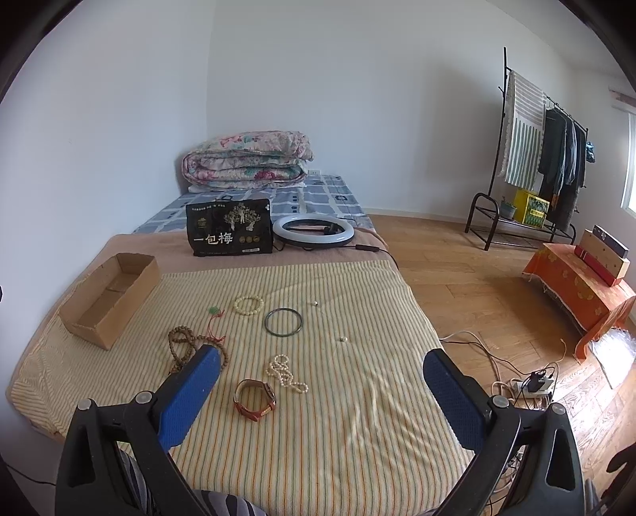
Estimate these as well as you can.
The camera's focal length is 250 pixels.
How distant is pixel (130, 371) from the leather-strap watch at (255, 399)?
Approximately 0.234 m
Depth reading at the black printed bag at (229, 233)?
Approximately 0.621 m
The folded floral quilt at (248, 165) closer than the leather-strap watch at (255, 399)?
No
